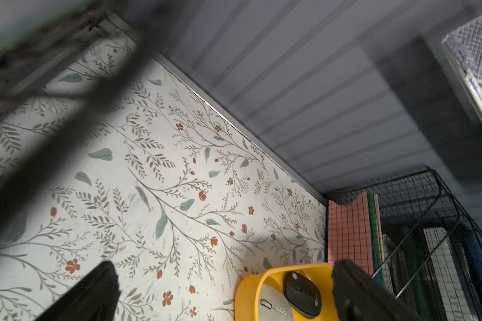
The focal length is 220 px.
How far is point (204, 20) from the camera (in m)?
0.41
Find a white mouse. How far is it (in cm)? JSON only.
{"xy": [275, 311], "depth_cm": 35.6}
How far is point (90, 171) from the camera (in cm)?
30.9
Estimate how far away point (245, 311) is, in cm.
32.9
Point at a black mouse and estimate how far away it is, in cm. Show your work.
Location: (302, 293)
Edge pixels: (284, 277), (320, 310)
Size in the image = √((320 − 284)² + (310 − 277)²) = 49 px
True size ≈ 9.1 cm
Depth = focal length × true size ÷ size in the image = 220 × 9.1 ÷ 49 = 40.9 cm
